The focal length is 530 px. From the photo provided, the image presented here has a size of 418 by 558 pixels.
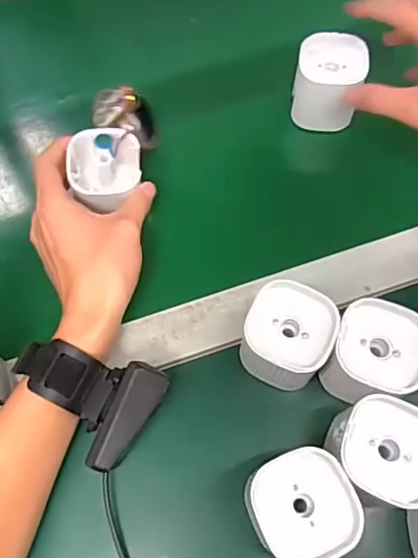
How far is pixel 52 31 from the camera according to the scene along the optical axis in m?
0.59

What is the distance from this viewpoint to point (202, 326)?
0.41 m

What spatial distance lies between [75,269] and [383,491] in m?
0.22

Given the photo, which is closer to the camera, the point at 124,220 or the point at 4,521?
the point at 4,521

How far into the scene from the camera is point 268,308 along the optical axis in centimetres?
35.4

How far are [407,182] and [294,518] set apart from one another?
0.34 m

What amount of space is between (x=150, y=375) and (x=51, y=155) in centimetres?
17.4

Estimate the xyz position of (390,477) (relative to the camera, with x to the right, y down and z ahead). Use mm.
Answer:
(100, 109, 314)

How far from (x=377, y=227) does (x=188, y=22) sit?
32.2 centimetres

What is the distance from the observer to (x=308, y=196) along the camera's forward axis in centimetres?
53.9

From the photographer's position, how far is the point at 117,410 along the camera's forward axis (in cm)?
34.4

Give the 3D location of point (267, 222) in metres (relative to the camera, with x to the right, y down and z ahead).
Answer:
(0.059, -0.058, 0.541)

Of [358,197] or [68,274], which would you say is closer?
[68,274]

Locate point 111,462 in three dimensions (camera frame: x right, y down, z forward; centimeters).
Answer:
(-6.1, 11.3, 34.1)

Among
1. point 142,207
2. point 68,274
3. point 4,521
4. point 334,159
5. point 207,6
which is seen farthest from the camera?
point 207,6

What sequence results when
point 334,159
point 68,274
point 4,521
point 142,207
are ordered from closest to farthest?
point 4,521 < point 68,274 < point 142,207 < point 334,159

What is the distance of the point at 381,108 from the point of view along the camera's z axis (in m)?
0.35

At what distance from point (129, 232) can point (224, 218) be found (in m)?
0.18

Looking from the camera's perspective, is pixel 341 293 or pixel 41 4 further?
pixel 41 4

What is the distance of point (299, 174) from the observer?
535mm

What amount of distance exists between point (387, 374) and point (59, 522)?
23.1 centimetres

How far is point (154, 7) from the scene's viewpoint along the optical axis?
0.60 metres

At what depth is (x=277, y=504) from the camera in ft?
1.01
